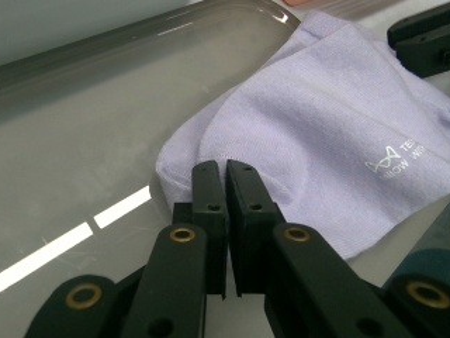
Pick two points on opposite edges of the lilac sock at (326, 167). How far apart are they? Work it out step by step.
True size ≈ 7.8 cm
Edge pixels: (249, 79), (384, 234)
Size in pixels = √((384 − 249)² + (234 − 79)²) = 206 px
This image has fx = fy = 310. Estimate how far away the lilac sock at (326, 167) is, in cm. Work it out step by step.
Depth = focal length × true size ÷ size in pixels = 310 × 7.8 ÷ 206 = 11.7 cm
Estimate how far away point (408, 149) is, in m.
0.111
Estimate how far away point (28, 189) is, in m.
0.114
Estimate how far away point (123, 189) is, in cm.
12.2
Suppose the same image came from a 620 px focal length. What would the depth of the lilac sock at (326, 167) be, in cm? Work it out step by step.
Depth = focal length × true size ÷ size in pixels = 620 × 7.8 ÷ 206 = 23.5 cm
